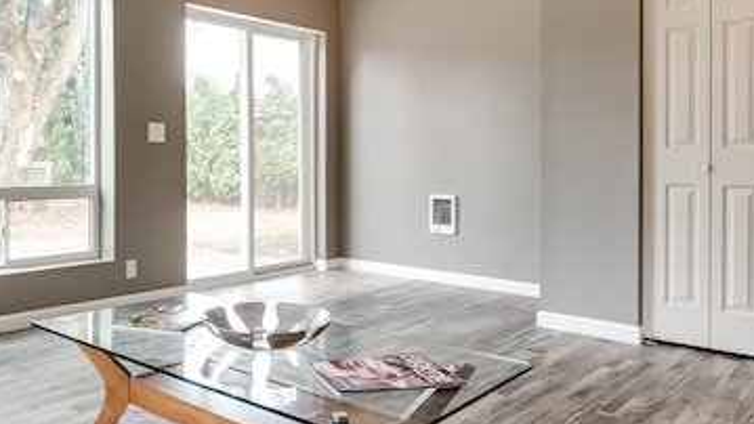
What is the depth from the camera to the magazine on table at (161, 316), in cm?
228.8
